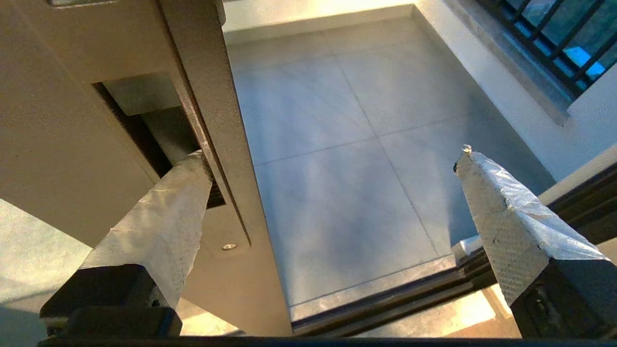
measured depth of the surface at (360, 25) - 73.6 in.
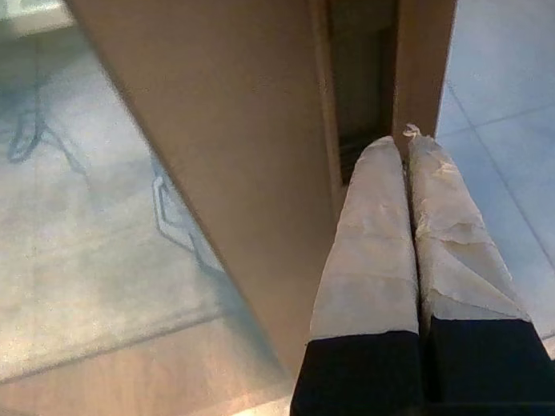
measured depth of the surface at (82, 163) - 59.2 in.
